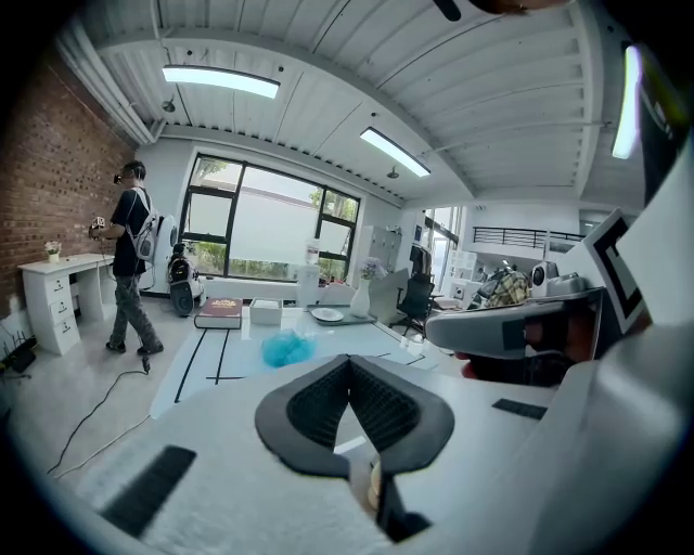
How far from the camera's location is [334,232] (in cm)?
371.5

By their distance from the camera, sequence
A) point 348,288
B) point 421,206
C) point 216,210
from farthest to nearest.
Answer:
point 421,206 → point 216,210 → point 348,288

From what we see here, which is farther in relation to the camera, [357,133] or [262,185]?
[262,185]

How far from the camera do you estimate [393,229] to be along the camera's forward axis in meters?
3.669

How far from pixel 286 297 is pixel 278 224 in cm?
145.2

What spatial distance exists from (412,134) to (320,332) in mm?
2604

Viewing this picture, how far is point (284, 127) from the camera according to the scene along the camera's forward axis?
6.200 ft

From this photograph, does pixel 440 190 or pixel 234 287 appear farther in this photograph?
pixel 440 190

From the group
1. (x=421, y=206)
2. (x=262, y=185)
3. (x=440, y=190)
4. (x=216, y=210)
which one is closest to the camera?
(x=216, y=210)

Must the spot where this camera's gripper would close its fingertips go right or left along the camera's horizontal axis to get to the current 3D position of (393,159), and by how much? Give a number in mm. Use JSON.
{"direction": "right", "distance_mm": 798}

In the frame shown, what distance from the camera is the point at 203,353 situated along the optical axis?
0.332 metres

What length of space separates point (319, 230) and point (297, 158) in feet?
4.907

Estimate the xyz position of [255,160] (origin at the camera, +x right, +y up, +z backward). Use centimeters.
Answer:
(-168.1, 211.2, -243.1)

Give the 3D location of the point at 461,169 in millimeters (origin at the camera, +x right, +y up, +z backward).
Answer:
(1934, 1785, -2146)

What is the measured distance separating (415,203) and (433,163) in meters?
1.626

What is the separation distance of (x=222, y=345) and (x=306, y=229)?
3.225 m

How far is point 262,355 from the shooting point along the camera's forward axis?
38.9 centimetres

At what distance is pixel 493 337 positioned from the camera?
79 mm

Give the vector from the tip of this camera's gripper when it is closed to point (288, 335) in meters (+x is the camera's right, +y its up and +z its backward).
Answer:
(-0.182, -0.129, -0.354)

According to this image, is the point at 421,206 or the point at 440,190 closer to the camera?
the point at 440,190

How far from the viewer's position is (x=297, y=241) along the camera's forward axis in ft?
10.866

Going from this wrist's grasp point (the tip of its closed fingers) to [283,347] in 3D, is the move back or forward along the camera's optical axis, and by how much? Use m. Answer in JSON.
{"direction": "forward", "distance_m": 0.296}

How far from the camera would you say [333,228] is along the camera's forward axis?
3674 millimetres

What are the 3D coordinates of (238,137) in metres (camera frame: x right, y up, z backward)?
(-1.835, 2.342, -1.967)

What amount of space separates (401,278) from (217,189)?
165.94 inches

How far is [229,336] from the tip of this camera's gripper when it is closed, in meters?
0.540

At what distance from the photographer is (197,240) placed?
230.8cm
